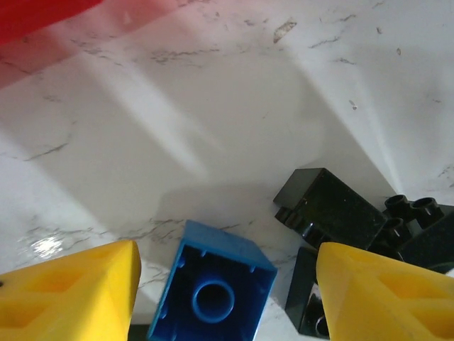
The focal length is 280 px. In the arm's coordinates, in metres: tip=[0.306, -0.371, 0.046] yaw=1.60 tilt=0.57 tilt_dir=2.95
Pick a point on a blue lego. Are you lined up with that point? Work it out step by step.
Blue lego: pixel (221, 277)
Where the gripper would land: (228, 255)
Error right in the picture ≈ -0.003 m
Error up in the picture ≈ -0.005 m
Picture right, in the arm's axes = (cos(yaw), sin(yaw)) = (cos(1.60), sin(1.60)) = (-0.029, 1.000)
Picture up, in the arm's axes = (-sin(yaw), cos(yaw)) = (-1.000, -0.029)
Move = error right × picture right + error up × picture up = -0.003 × (-0.029, 1.000) + (-0.005) × (-1.000, -0.029) = (0.005, -0.003) m
Goal = tip + move = (0.306, -0.371) + (0.005, -0.003) = (0.311, -0.374) m
Length of the move = √(0.005² + (-0.003)²) = 0.006 m
Lined up (within 0.02 m)? 0.006 < 0.02, so yes
